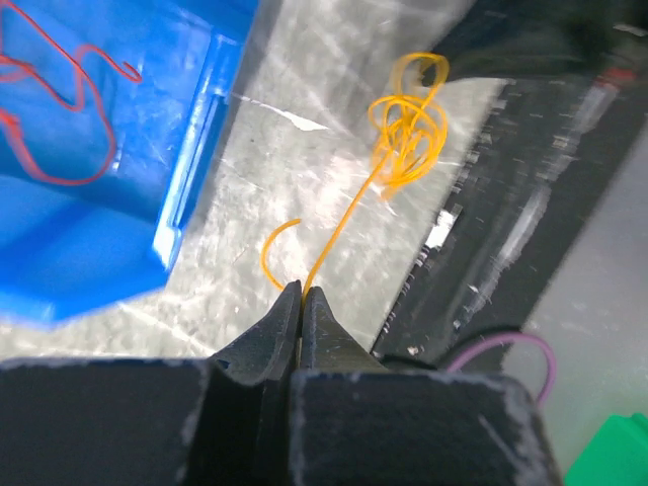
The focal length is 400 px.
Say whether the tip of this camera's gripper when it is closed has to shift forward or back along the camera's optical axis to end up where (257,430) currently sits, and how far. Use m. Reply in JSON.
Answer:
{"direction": "back", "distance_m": 0.095}

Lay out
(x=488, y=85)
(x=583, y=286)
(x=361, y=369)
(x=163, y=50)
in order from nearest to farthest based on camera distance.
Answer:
(x=361, y=369) → (x=163, y=50) → (x=488, y=85) → (x=583, y=286)

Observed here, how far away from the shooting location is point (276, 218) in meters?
0.280

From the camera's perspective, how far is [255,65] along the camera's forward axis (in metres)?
0.240

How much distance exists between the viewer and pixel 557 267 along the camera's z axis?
0.321 m

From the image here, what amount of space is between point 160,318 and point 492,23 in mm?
280

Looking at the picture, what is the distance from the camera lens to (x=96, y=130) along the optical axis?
0.790ft

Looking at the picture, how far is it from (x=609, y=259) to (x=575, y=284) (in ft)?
0.107

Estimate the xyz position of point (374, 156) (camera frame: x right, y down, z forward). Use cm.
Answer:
(3.5, -6.1, 27.2)

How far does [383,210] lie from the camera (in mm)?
288

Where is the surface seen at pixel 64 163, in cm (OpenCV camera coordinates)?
(-16.2, -5.1, 24.6)

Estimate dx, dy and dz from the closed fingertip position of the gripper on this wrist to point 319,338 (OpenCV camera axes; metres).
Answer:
(0.005, 0.004, -0.058)

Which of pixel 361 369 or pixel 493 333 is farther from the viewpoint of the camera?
pixel 493 333

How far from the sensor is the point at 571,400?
0.387m

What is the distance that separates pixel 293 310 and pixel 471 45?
144mm

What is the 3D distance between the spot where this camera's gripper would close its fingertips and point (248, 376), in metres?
0.081

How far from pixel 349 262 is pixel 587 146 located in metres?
0.192

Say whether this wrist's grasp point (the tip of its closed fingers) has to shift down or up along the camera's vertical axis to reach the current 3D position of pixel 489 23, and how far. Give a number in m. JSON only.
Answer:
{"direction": "up", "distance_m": 0.110}

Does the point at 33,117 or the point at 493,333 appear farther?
the point at 493,333

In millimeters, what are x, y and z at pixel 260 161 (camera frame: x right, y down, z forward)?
(-41, -56, 263)

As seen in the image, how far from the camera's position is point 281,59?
24.1 centimetres

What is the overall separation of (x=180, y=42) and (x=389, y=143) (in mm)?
143

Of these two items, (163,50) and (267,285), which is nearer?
(163,50)

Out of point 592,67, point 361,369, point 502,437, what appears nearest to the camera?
point 502,437

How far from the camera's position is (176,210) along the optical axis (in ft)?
0.699

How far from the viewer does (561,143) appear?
28.1 cm

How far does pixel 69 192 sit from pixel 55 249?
71 mm
